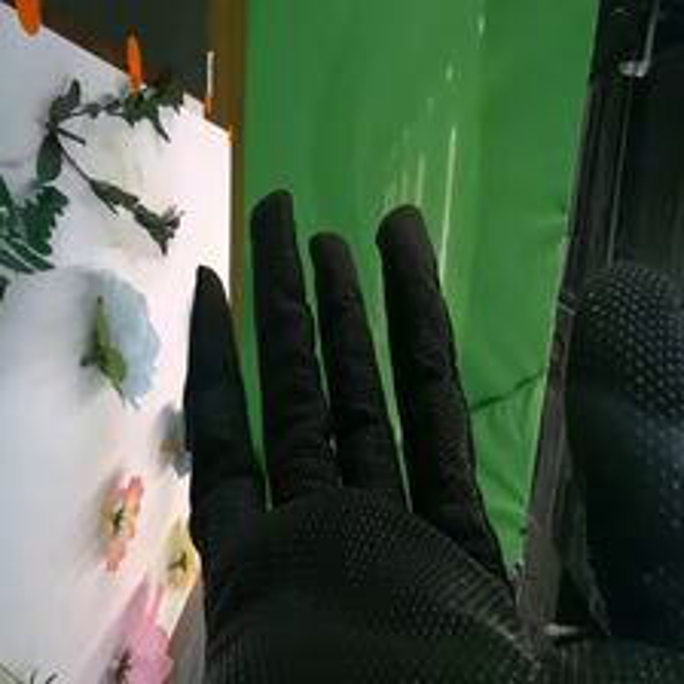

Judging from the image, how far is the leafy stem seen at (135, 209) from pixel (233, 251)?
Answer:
Roughly 21.5cm.
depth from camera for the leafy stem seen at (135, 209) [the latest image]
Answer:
It's about 24.9cm away.
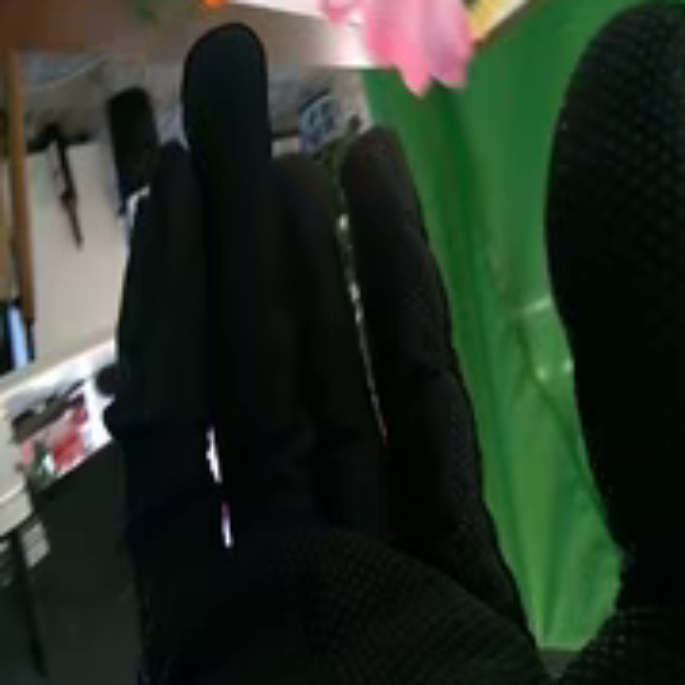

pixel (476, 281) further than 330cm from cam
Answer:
no
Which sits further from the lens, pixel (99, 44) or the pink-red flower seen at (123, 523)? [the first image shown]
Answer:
It's the pink-red flower seen at (123, 523).
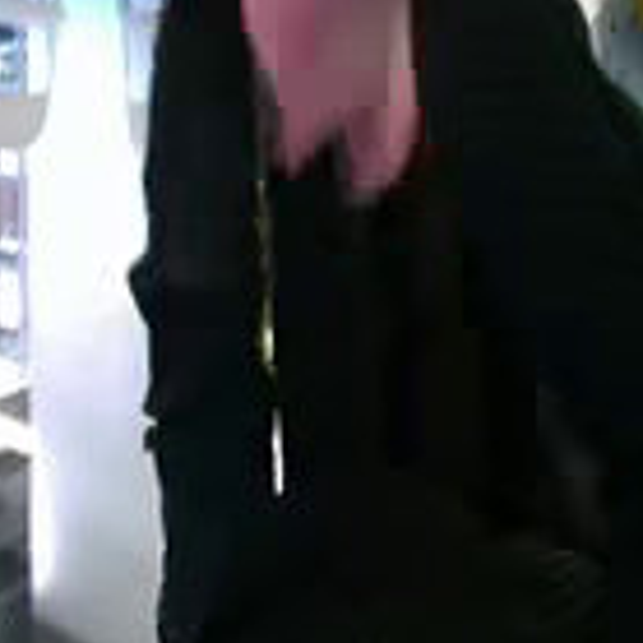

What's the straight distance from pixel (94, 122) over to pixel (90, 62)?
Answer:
They're about 17.7cm apart.
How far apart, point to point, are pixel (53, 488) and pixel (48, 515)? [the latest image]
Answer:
About 10.2cm.
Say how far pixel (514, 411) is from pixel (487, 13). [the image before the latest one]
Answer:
It's about 123.4cm.
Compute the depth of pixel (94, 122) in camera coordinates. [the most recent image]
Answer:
That's 286.2cm.
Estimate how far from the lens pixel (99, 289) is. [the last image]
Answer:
Estimated at 292.9cm.
